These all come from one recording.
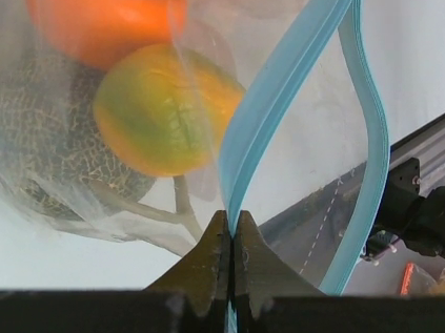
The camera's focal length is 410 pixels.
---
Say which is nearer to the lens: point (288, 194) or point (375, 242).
Point (288, 194).
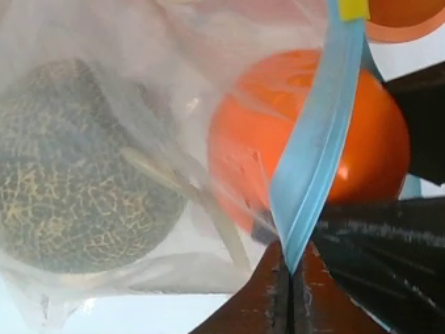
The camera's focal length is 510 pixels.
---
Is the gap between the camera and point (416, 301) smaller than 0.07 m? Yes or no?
No.
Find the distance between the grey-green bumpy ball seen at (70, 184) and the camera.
0.320 m.
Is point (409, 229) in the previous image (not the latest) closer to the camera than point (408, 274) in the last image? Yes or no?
No.
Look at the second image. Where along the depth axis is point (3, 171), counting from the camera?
0.325 m.
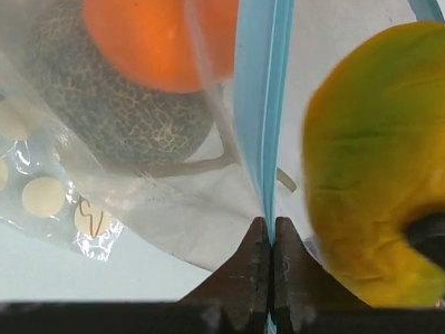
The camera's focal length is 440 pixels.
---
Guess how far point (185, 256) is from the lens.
0.398 m.
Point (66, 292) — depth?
0.363 m.
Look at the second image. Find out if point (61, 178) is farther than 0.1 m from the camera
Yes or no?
Yes.
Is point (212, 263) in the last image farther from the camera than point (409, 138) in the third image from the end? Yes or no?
No.
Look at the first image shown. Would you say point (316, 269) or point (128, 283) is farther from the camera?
Point (316, 269).
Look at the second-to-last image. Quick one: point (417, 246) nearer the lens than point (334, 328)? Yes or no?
No.
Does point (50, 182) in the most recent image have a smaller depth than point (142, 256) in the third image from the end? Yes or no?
Yes.
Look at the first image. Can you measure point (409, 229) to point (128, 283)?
0.353 m.
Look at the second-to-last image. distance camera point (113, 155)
0.319 m.
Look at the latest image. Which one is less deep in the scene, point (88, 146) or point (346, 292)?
Point (346, 292).
